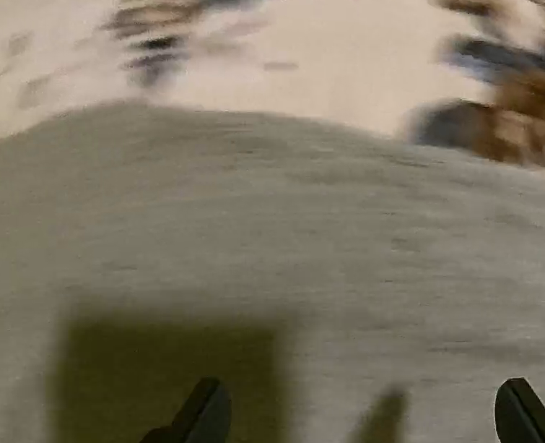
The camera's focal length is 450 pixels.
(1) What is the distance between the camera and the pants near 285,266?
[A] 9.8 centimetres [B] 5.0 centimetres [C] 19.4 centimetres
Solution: C
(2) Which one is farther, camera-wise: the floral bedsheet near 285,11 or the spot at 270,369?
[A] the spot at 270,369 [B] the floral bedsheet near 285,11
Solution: B
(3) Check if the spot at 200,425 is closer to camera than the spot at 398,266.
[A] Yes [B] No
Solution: A
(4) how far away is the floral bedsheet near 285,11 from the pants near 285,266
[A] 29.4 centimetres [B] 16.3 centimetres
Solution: B
